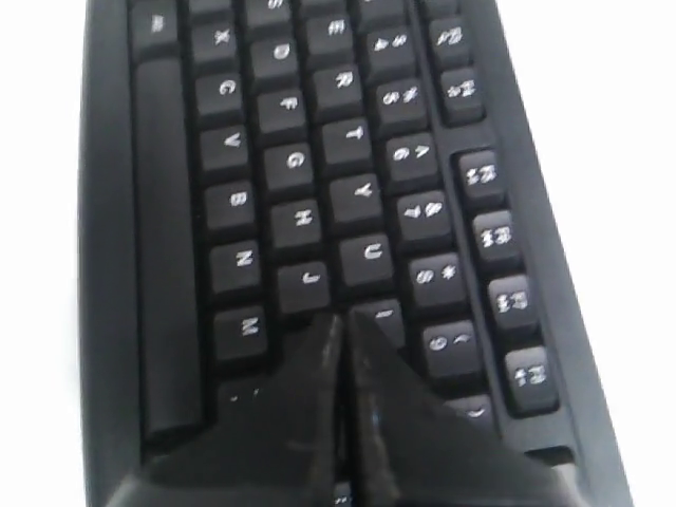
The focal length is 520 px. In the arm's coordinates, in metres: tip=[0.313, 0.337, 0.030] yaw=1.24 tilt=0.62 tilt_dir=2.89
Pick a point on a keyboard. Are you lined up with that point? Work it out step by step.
Keyboard: at (294, 158)
Spot straight below the gripper: (345, 377)
Gap right in the image ≈ -0.017 m
Gap up in the image ≈ 0.065 m
Image right, in the arm's axes = (cos(yaw), sin(yaw)) = (cos(1.24), sin(1.24)) = (0.325, 0.946)
Image up, in the arm's axes = (-sin(yaw), cos(yaw)) = (-0.946, 0.325)
Move = gap right · image right + gap up · image up = -0.017 · (0.325, 0.946) + 0.065 · (-0.946, 0.325) = (-0.067, 0.005) m
New position = tip + move = (0.313, 0.337) + (-0.067, 0.005) = (0.246, 0.342) m
Length of the move = √((-0.067)² + 0.005²) = 0.067 m
Lined up (within 0.02 m)? 0.067 ≥ 0.02, so no
